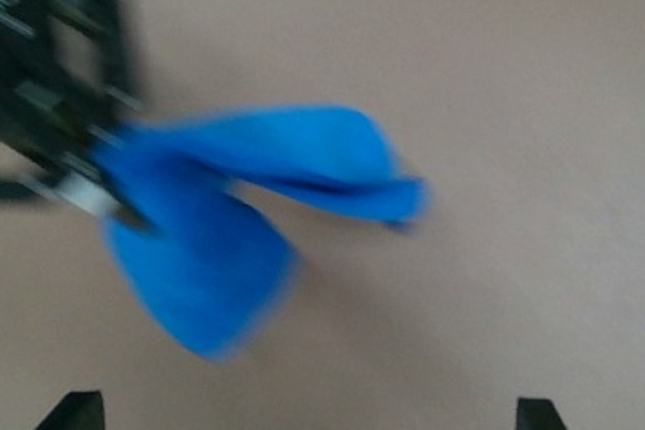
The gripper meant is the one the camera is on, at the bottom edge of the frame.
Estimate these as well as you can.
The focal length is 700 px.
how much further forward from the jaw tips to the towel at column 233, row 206 22.3 cm
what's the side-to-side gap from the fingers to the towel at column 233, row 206 5.7 cm to the left
